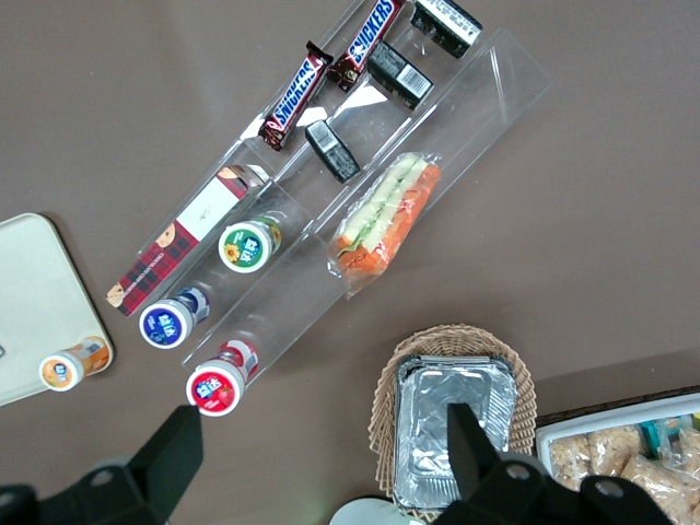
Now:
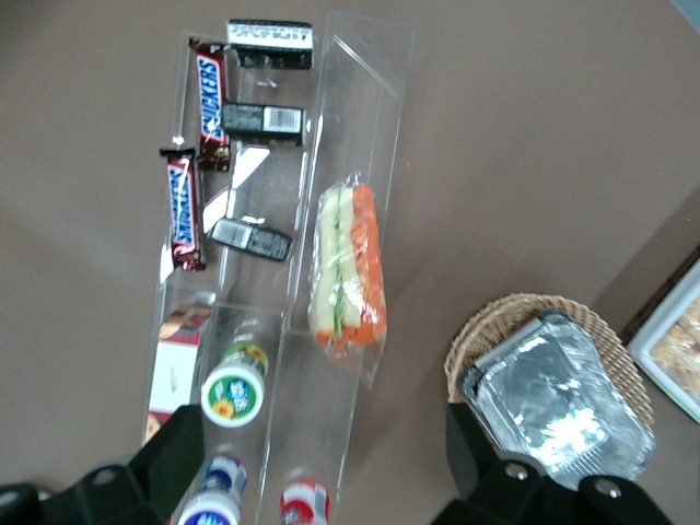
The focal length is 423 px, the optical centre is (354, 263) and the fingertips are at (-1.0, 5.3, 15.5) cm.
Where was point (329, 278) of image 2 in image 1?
[371, 209]
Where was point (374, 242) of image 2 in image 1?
[417, 209]
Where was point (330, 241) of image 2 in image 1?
[388, 187]
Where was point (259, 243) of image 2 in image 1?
[336, 156]
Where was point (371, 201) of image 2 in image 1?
[434, 182]
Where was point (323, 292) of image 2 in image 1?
[361, 215]
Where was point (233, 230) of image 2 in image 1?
[325, 134]
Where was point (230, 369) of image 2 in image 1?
[255, 228]
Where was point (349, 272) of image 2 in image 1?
[387, 215]
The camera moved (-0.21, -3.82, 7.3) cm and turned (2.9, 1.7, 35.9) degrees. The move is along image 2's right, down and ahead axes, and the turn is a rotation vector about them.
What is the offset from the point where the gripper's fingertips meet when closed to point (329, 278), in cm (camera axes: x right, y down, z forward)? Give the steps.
Same point in image 1: (371, 209)
Lens distortion: small
Without the rotation = (371, 209) rotated by (-2.9, -1.7, -35.9) degrees = (331, 233)
Parallax in y = 233 - 278 = -45 px
Pixels from centre = 233 - 263 = -30 px
Depth = (focal length · move down - pixels from centre · move ahead) / parallax = (423 · (-3.82) - (-30) · 7.3) / (-45) = (-1615.86 - (-219)) / (-45) = -1396.86 / (-45) = 31.0 cm
Right of the camera = (x - centre x) · depth / focal length = (329 - 354) · 31.0 / 423 = -1.8 cm
Down from the camera = (y - centre y) · depth / focal length = (278 - 263) · 31.0 / 423 = 1.1 cm
From the fingertips = (right, down, depth) - fingertips = (-1.8, 1.1, 31.0) - (-1.0, 5.3, 15.5) = (-0.8, -4.2, 15.5) cm
Between the fingers? no
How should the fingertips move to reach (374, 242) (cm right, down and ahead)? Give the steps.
Same point in image 1: (417, 209)
Lens distortion: small
Without the rotation = (417, 209) rotated by (-2.9, -1.7, -35.9) degrees = (368, 207)
Parallax in y = 207 - 242 = -35 px
Pixels from centre = 207 - 263 = -56 px
Depth = (focal length · move down - pixels from centre · move ahead) / parallax = (423 · (-3.82) - (-56) · 7.3) / (-35) = (-1615.86 - (-408.8)) / (-35) = -1207.06 / (-35) = 34.5 cm
Right of the camera = (x - centre x) · depth / focal length = (374 - 354) · 34.5 / 423 = 1.6 cm
Down from the camera = (y - centre y) · depth / focal length = (242 - 263) · 34.5 / 423 = -1.7 cm
From the fingertips = (right, down, depth) - fingertips = (1.6, -1.7, 34.5) - (-1.0, 5.3, 15.5) = (2.6, -7.0, 19.0) cm
Between the fingers? no
